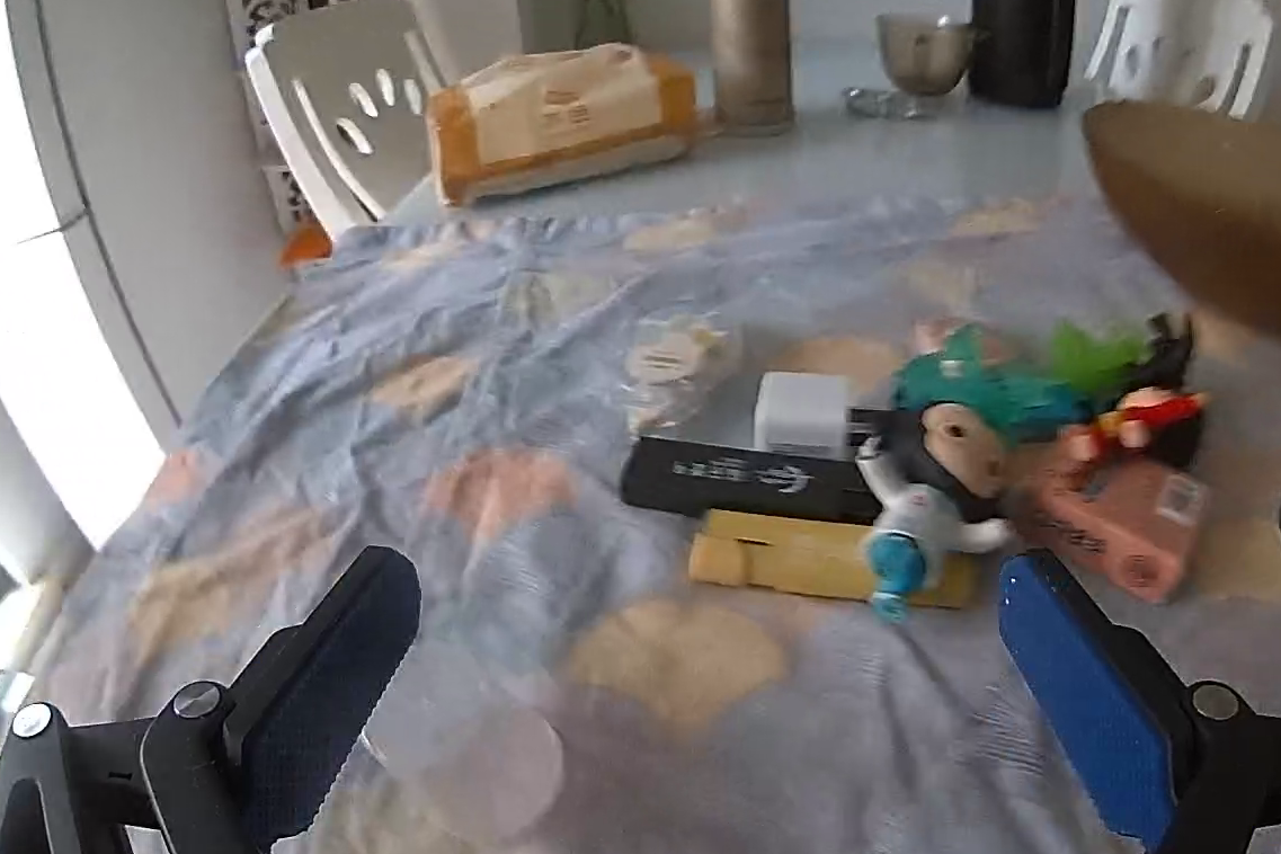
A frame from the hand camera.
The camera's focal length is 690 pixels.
In a horizontally flipped copy of this photo, which side would the tissue pack be on compared with the big-headed figurine, left or right? Format: JSON
Answer:
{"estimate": "right"}
Pushing the big-headed figurine leftward: does that bring it nearer the image centre? Format: JSON
Answer:
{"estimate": "yes"}
Splitting the photo down the middle, which half would be safe to throw away if the part of the wide brown bowl at 1274,266 is needed, right or left? Format: JSON
Answer:
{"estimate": "left"}
